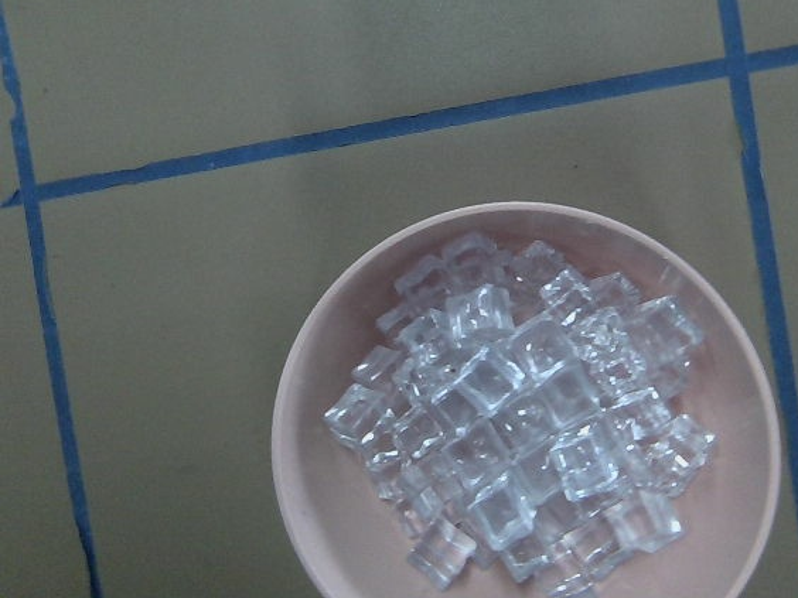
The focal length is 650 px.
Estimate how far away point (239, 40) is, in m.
0.369
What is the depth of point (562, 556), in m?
0.308
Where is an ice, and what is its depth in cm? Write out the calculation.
Pixel: (444, 547)
Edge pixels: (424, 573), (460, 531)
Size in the image = sqrt((460 - 424)**2 + (573 - 531)**2) = 55 px
True size ~ 2.7 cm
Depth = focal length * true size / size in the image = 650 * 2.7 / 55 = 31.9 cm
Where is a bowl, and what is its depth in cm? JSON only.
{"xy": [350, 543], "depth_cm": 30.0}
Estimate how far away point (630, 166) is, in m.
0.349
